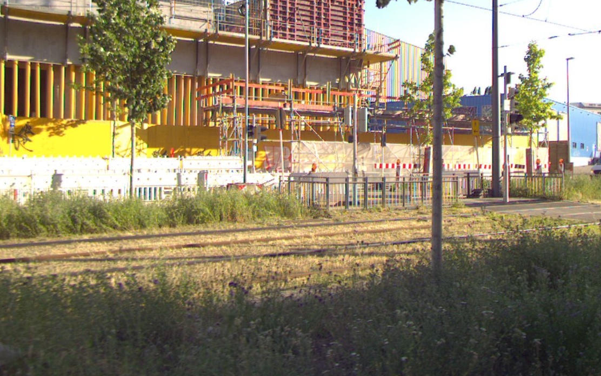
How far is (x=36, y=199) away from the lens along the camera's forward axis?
11103mm

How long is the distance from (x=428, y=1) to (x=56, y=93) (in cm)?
2532

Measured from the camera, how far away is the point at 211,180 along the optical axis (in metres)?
14.9

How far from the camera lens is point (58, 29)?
2522cm

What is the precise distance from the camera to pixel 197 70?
1126 inches

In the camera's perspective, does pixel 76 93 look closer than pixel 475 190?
No

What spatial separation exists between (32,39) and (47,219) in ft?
57.4

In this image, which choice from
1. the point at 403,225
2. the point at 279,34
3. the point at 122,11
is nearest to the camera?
the point at 403,225

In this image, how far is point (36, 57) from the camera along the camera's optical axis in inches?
973

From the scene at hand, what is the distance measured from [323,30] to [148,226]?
23869 mm

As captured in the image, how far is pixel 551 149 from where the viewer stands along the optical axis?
1523 inches

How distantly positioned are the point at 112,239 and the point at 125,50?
5127 millimetres

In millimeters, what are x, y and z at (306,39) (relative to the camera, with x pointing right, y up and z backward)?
(347, 8070, -29617)

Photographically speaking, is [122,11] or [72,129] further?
[72,129]

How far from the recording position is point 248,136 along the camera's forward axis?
91.1ft

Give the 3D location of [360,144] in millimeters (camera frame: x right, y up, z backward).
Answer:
(3558, 2468, -31278)

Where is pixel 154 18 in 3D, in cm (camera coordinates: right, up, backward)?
(-378, 422, -1361)

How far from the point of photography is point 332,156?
27.1 m

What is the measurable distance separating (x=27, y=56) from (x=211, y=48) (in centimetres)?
897

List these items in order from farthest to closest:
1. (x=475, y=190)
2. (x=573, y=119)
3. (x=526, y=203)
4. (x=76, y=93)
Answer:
(x=573, y=119), (x=76, y=93), (x=475, y=190), (x=526, y=203)

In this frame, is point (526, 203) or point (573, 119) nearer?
point (526, 203)

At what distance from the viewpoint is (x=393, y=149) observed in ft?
94.6

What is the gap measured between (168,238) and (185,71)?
1988 cm
